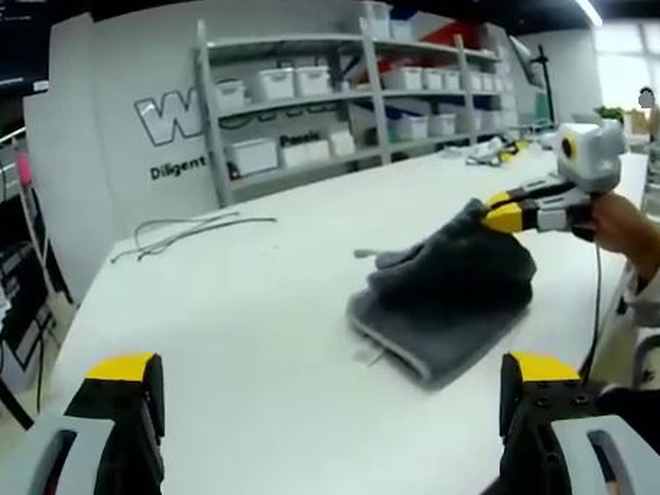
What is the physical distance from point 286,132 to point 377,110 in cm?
94.0

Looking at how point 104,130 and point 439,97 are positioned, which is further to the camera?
point 439,97

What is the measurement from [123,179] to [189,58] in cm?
126.9

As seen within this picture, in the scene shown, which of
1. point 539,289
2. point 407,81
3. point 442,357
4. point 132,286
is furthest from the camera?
point 407,81

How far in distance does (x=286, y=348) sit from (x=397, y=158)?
3348 millimetres

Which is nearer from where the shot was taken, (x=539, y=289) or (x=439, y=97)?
(x=539, y=289)

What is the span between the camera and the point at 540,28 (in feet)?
11.957

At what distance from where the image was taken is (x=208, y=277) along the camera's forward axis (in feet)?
1.887

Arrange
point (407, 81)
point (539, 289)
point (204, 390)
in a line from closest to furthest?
point (204, 390) < point (539, 289) < point (407, 81)

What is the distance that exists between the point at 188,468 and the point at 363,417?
0.167 metres

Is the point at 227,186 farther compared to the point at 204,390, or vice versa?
the point at 227,186

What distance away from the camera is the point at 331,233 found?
70.0 centimetres

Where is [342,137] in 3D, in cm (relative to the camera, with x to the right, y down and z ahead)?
(12.8, -107.1, 287.4)

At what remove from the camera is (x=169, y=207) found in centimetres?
250.9

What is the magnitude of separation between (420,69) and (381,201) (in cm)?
284.7

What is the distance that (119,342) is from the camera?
1.272 feet

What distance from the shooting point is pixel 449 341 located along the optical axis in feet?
0.914

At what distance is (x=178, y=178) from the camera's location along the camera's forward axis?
248.9 centimetres

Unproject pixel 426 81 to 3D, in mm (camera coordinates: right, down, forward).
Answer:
(1106, -1863, 2993)

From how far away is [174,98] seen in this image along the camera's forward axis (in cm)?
227.3

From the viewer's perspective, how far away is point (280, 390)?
29.1 cm

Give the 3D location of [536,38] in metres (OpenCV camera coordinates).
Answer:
(4.123, -4.027, 3.953)

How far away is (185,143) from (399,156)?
2.317 meters
